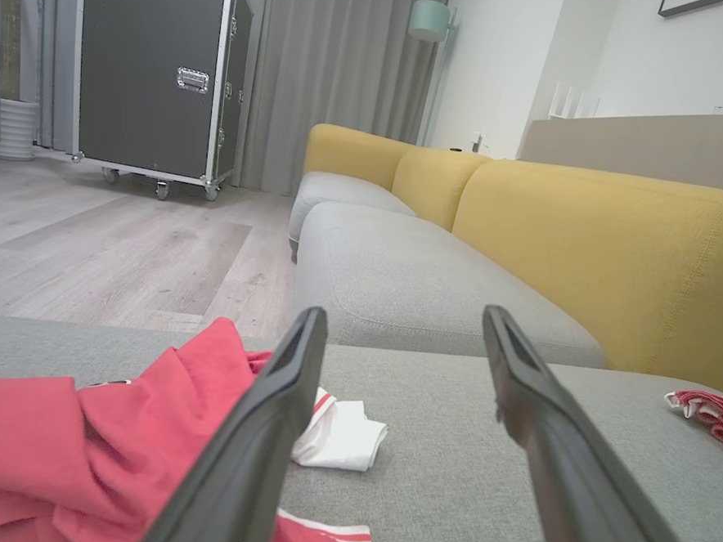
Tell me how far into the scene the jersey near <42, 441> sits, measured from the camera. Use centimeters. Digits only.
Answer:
18.9
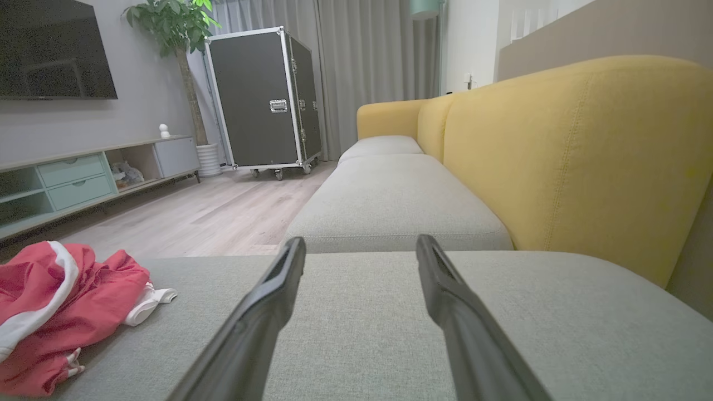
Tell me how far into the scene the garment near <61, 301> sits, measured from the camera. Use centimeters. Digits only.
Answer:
26.5
